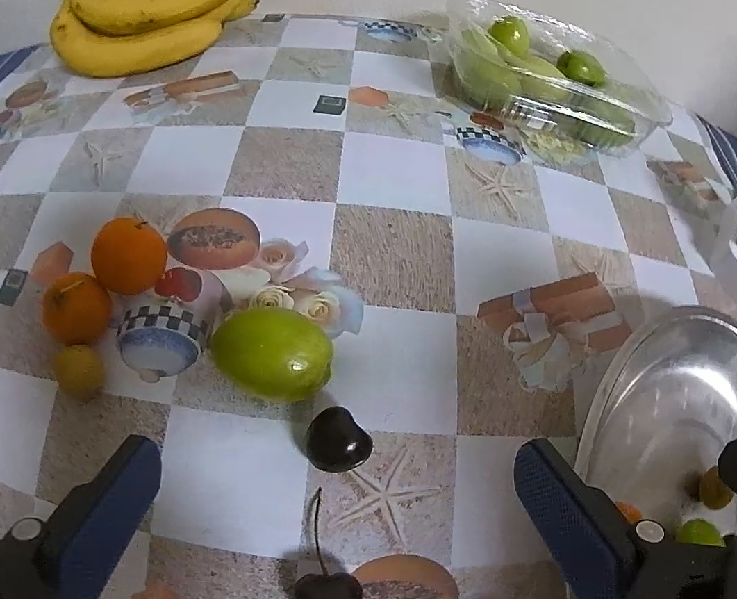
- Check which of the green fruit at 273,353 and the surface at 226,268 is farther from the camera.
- The surface at 226,268
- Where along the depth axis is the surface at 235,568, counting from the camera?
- 148 millimeters
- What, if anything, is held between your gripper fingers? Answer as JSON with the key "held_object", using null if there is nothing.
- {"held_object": null}
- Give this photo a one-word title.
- Fruit
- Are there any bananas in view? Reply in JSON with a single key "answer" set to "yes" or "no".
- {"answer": "yes"}
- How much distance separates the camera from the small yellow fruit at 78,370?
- 160 millimeters
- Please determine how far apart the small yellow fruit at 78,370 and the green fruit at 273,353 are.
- 95 millimeters
